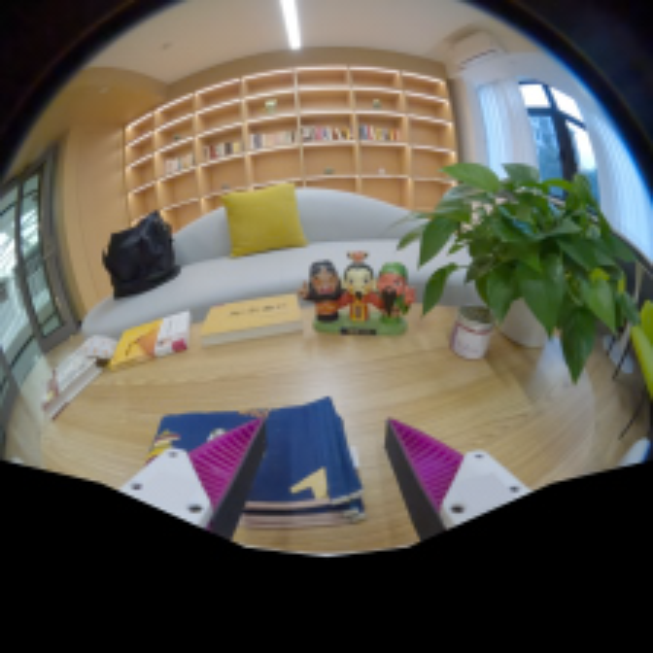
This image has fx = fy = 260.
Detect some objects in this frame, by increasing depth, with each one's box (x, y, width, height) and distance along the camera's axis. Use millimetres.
dark blue book: [239, 498, 125, 30]; 192 mm
dark blue book: [245, 396, 116, 114]; 245 mm
dark blue book: [146, 411, 119, 53]; 257 mm
white jar: [449, 306, 44, 53]; 352 mm
colorful figurine: [376, 262, 38, 62]; 428 mm
yellow book: [108, 321, 55, 49]; 439 mm
colorful figurine: [341, 251, 38, 70]; 443 mm
colorful figurine: [297, 259, 47, 65]; 449 mm
white book: [155, 312, 34, 44]; 461 mm
yellow book: [201, 294, 102, 53]; 505 mm
black bag: [102, 210, 79, 87]; 872 mm
yellow pillow: [222, 184, 87, 73]; 1209 mm
light gray sofa: [82, 189, 396, 149]; 1356 mm

